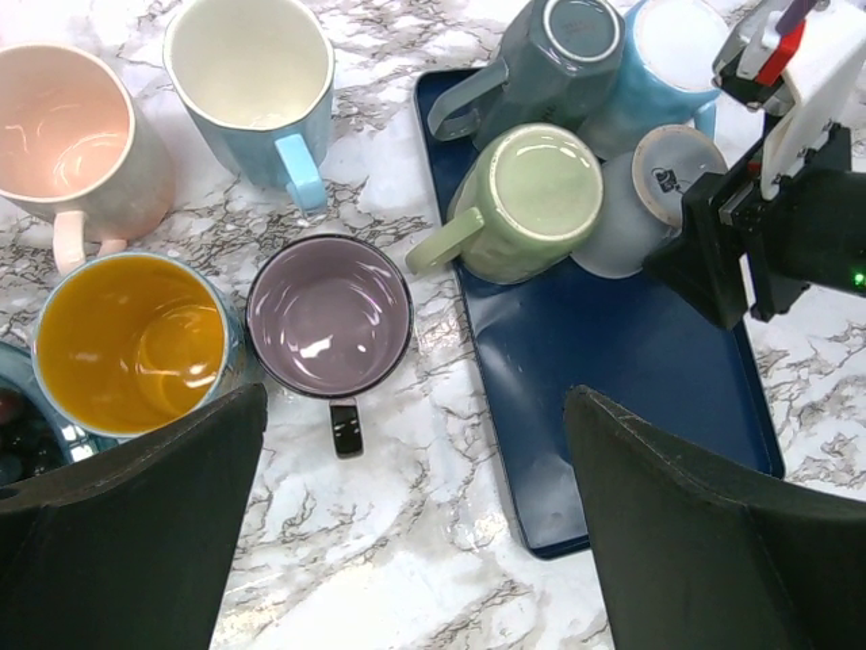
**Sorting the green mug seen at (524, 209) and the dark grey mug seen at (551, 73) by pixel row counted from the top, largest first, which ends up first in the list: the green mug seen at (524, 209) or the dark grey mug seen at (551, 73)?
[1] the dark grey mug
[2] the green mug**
[2]

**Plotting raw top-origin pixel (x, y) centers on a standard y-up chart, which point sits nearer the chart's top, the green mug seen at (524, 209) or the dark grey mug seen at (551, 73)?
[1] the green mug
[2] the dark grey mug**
[1]

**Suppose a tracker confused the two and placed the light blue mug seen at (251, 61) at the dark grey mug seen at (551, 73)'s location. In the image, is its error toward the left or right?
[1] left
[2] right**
[2]

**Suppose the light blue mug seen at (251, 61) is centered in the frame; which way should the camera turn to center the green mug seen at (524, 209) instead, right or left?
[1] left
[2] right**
[2]

